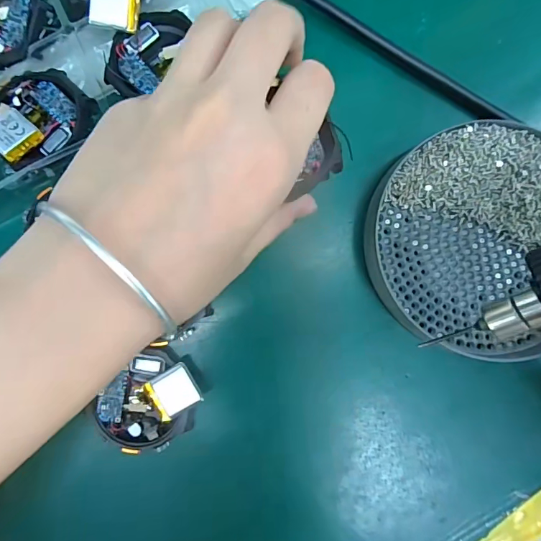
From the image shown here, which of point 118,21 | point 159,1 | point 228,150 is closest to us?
point 228,150

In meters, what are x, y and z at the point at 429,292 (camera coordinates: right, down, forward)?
(0.078, 0.010, 0.211)

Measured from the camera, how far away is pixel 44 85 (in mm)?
192

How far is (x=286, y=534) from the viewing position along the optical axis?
25.9 centimetres

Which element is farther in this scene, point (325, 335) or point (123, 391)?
point (325, 335)

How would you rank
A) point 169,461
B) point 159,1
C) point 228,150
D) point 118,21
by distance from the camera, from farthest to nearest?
point 169,461, point 159,1, point 118,21, point 228,150

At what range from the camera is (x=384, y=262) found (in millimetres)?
209

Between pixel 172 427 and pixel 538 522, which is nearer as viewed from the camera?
pixel 172 427

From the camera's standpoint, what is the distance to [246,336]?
0.271m

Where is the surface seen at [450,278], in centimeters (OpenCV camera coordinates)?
(8.8, 0.3, 21.2)

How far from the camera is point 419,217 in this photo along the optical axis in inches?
8.34

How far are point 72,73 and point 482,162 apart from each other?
0.216 m

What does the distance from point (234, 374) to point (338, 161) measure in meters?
0.165

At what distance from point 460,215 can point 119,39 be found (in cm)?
19.6

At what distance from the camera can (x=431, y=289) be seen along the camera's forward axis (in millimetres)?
212

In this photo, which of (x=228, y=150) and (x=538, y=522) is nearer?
(x=228, y=150)

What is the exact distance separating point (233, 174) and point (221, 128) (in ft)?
0.044

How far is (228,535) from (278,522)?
1.27 inches

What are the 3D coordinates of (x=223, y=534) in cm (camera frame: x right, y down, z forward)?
(-3.1, 16.3, 25.5)

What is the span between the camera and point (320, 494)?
263 millimetres

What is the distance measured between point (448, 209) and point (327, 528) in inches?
7.94

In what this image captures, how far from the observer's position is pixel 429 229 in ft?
0.696

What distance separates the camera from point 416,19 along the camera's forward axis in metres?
0.224
